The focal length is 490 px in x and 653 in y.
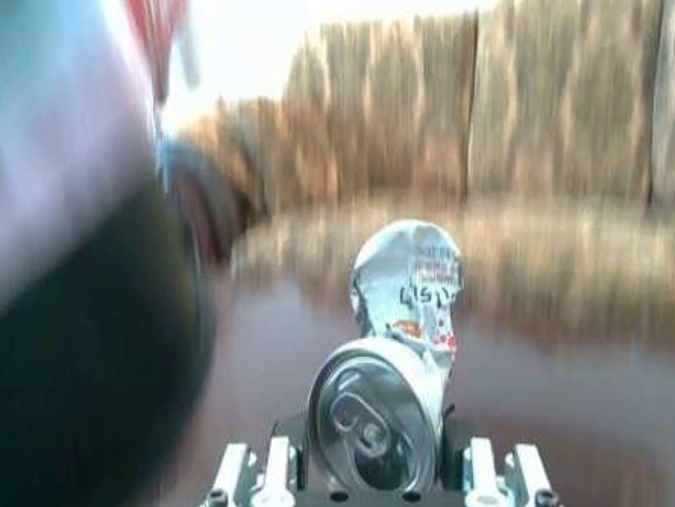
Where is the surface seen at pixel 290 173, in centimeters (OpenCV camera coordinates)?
(-11.6, -14.6, 122.2)

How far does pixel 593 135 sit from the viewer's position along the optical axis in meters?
1.119

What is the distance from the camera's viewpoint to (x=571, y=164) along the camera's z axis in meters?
1.135

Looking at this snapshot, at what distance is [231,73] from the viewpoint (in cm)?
197.2

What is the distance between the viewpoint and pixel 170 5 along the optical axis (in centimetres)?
197.4

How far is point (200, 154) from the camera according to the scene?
1.153 meters

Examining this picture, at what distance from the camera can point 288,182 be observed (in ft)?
3.989

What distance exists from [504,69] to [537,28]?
9.9 cm

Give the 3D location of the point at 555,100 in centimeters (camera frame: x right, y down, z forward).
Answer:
(51.0, -26.7, 115.8)

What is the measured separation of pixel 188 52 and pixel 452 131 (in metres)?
1.261

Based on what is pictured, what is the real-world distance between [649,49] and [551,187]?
0.967 ft

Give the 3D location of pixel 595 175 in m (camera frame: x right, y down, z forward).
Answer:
(0.580, -0.132, 1.112)

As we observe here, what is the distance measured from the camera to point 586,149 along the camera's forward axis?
3.686 ft

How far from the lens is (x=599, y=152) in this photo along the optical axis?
3.648 feet

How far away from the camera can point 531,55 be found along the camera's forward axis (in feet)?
3.882

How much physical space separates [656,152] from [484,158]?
1.195 feet
